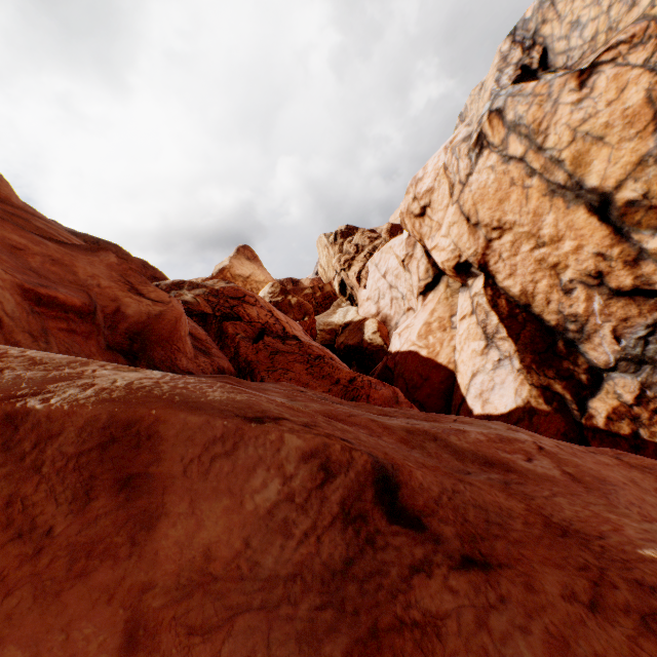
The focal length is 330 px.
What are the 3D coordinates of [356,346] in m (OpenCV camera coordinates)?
(3.65, 2.32, 42.47)

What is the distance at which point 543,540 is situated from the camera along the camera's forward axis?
2.74m

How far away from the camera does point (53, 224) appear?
1309 cm

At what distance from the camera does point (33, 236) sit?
26.9ft

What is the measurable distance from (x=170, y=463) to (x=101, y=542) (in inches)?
17.0

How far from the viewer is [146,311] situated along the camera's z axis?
30.3 feet

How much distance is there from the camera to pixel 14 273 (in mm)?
6258

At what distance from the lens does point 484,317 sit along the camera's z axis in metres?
17.3

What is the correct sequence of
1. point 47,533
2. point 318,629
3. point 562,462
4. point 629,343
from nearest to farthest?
point 47,533 → point 318,629 → point 562,462 → point 629,343

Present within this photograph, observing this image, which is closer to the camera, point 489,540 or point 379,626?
point 379,626

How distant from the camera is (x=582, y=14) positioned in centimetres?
1318

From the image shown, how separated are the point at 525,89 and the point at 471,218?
5664mm

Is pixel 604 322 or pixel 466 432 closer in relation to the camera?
pixel 466 432

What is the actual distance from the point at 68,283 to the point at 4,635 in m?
8.46

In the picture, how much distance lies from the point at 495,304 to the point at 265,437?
1790cm

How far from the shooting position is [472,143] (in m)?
16.8

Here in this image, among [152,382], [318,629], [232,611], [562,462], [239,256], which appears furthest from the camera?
[239,256]

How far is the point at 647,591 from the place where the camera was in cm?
237

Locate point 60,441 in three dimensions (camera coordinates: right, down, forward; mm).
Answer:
(-1372, 580, 1679)

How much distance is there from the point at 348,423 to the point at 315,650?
2.88 meters

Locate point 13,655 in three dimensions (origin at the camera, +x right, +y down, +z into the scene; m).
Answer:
(-1.24, 1.29, 1.29)

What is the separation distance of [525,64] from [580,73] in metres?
3.48

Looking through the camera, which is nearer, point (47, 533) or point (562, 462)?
point (47, 533)
